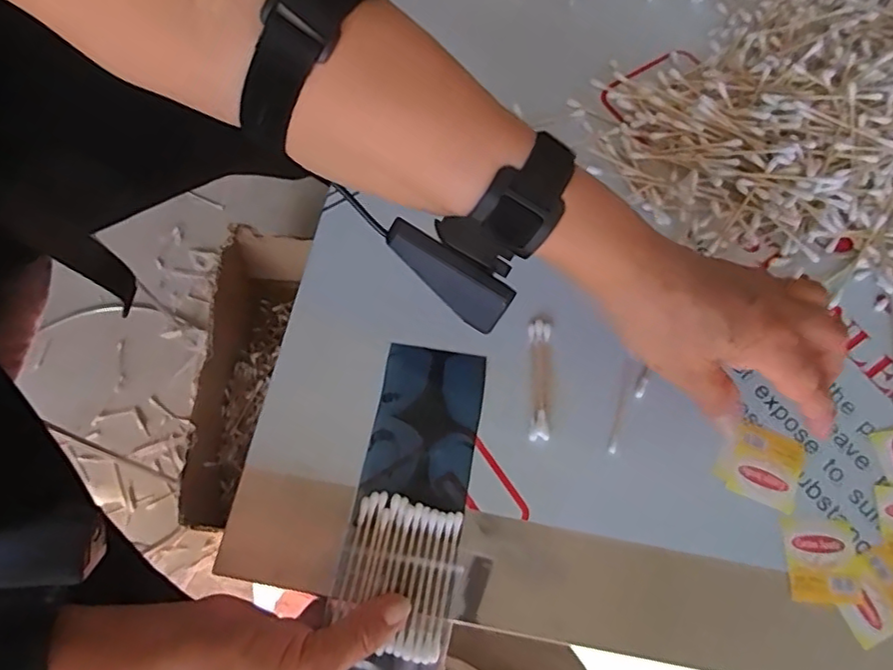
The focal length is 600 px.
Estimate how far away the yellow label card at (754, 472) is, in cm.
34.7
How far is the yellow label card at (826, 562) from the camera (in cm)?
33.1
